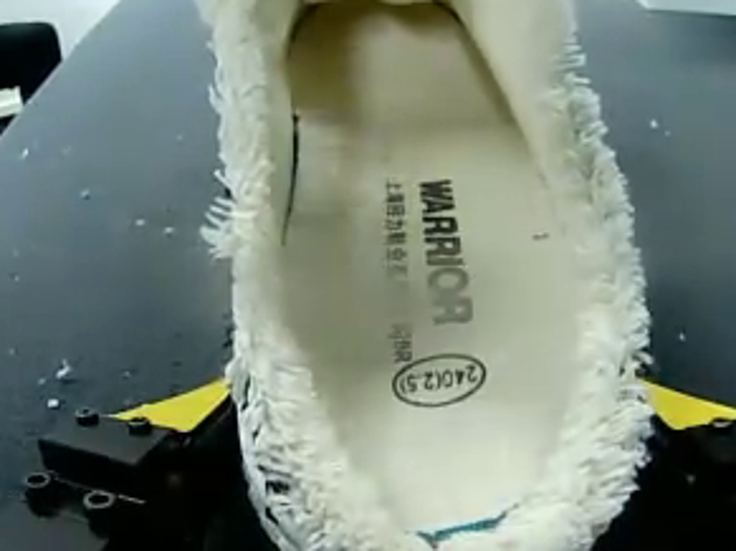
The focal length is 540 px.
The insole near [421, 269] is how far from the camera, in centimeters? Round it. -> About 12 cm.
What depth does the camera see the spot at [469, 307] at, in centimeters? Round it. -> About 11 cm.
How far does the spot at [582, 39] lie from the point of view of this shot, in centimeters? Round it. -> About 25 cm.
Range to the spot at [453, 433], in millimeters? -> About 97 mm.
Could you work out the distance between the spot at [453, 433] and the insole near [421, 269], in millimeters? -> About 39 mm.
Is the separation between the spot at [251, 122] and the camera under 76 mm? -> No.
